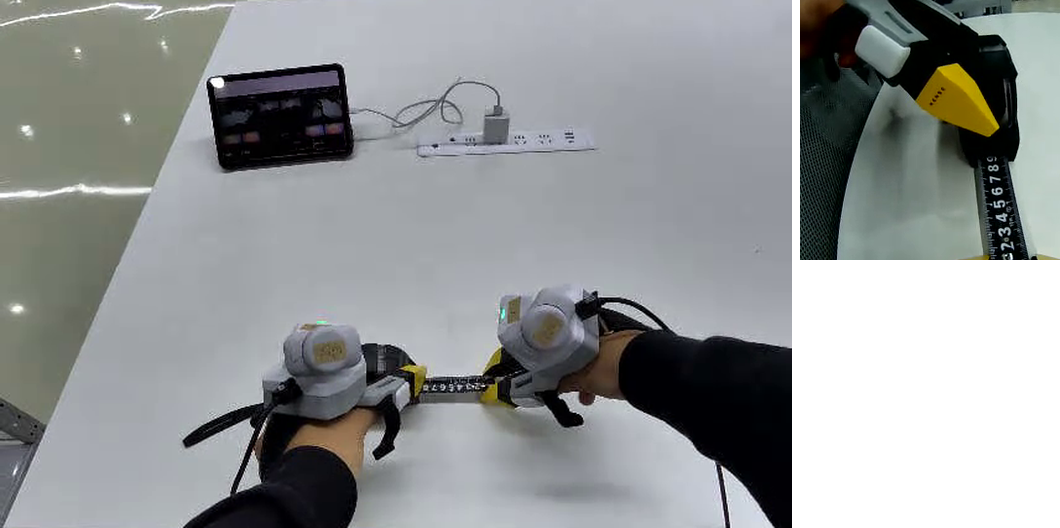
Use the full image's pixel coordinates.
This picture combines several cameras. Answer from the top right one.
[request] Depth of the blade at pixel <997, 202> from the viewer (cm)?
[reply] approximately 12.0 centimeters
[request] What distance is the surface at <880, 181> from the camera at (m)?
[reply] approximately 0.188 meters
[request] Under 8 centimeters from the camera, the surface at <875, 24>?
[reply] no
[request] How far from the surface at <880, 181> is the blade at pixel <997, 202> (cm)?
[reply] approximately 11.3 centimeters
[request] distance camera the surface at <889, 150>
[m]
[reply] approximately 0.211 meters
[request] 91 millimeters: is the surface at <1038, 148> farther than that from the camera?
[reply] yes
